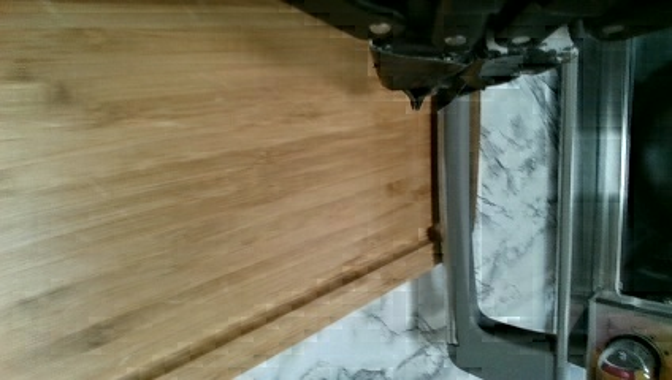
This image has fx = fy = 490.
Judge whether the spot at pixel (428, 192) lies more than 20 centimetres away from the camera.

Yes.

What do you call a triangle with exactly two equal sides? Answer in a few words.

An isosceles triangle

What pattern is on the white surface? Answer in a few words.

Grey, marble-like veins

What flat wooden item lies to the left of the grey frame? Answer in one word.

Board

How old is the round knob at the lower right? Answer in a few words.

Can't tell from the photo.

